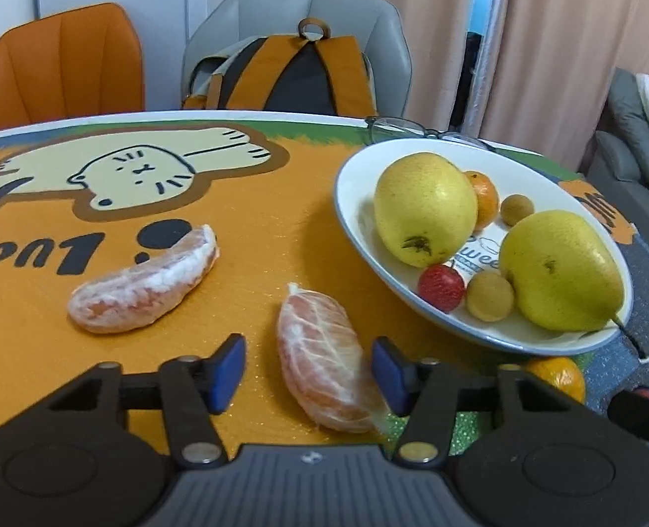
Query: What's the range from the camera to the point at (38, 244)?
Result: The camera is separated from the point at (38, 244) by 20.1 centimetres.
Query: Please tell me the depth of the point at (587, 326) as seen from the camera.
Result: The z-distance from the camera to the point at (587, 326) is 15.2 centimetres.
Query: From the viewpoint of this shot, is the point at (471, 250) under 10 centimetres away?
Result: No.
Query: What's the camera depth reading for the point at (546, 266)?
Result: Relative to the camera, the point at (546, 266) sits at a depth of 16.0 centimetres.
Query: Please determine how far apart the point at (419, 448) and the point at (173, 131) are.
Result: The vector from the point at (419, 448) to the point at (173, 131) has a length of 37.7 centimetres.
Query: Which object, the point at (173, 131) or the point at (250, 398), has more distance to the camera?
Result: From the camera's viewpoint, the farther of the point at (173, 131) and the point at (250, 398) is the point at (173, 131).
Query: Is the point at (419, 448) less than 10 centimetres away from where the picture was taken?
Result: Yes.
